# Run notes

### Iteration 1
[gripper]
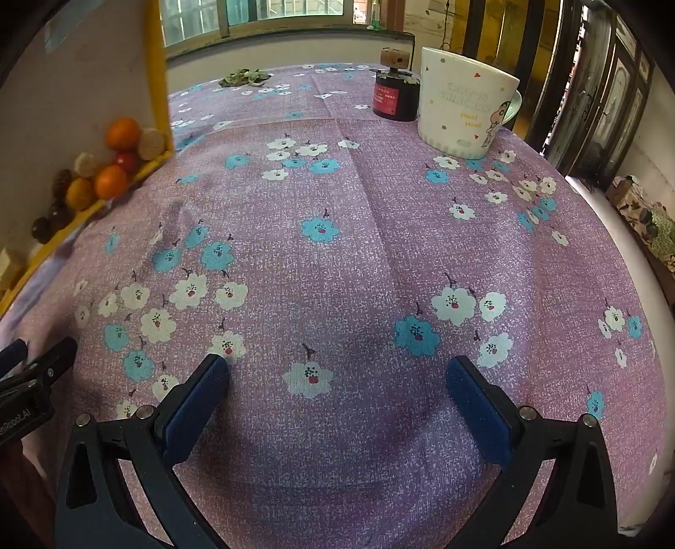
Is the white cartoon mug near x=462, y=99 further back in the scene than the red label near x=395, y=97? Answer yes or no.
no

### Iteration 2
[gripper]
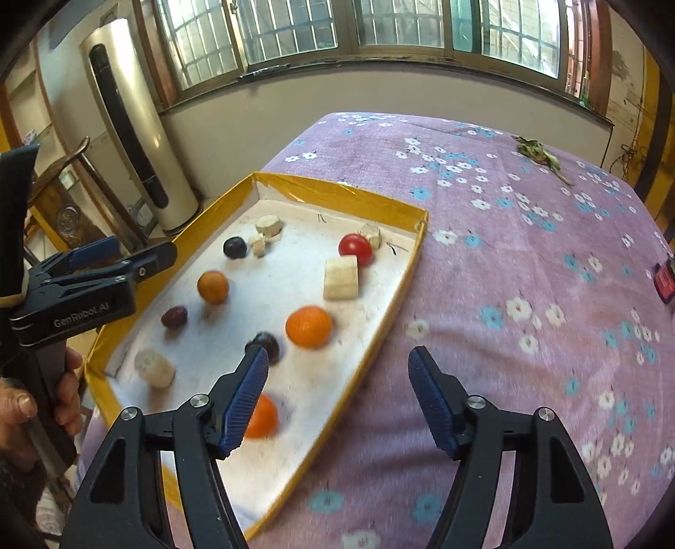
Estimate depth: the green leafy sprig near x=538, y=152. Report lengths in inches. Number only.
13.7
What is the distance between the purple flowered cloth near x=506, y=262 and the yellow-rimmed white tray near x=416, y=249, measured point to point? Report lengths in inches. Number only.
4.5
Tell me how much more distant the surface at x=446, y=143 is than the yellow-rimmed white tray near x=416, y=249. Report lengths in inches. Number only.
8.1
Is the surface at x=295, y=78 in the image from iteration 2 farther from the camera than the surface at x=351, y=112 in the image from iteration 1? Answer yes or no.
yes
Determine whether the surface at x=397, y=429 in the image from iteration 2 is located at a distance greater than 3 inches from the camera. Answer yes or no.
yes
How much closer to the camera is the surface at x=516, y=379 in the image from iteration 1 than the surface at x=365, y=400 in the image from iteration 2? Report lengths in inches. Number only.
2.8
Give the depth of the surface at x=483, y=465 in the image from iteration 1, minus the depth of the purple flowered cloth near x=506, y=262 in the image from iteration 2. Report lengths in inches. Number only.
-5.8
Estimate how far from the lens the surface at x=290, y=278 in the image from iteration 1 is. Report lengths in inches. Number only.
5.4
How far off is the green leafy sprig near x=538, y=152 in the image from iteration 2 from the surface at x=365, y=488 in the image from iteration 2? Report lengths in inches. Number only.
23.2
